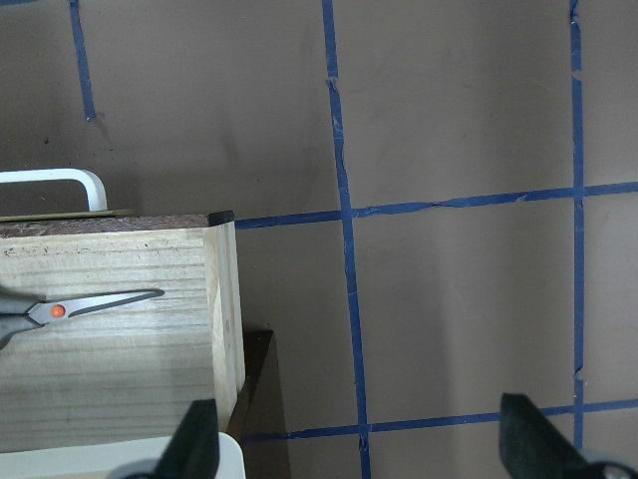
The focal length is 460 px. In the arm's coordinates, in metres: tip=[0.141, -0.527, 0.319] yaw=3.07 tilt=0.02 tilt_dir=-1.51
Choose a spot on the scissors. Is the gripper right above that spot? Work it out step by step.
Scissors: at (23, 313)
Spot straight below the gripper: (334, 265)
Offset right in the image ≈ -0.246 m
Offset up in the image ≈ -0.015 m
Image right, in the arm's axes = (cos(yaw), sin(yaw)) = (cos(3.07), sin(3.07)) = (-0.997, 0.072)
Image up, in the arm's axes = (-sin(yaw), cos(yaw)) = (-0.072, -0.997)
Move = offset right × image right + offset up × image up = -0.246 × (-0.997, 0.072) + (-0.015) × (-0.072, -0.997) = (0.246, -0.003) m
Target = tip + move = (0.141, -0.527) + (0.246, -0.003) = (0.387, -0.530) m
Distance to move = √(0.246² + (-0.003)²) = 0.246 m
Lined up (within 0.02 m)? 0.246 ≥ 0.02, so no
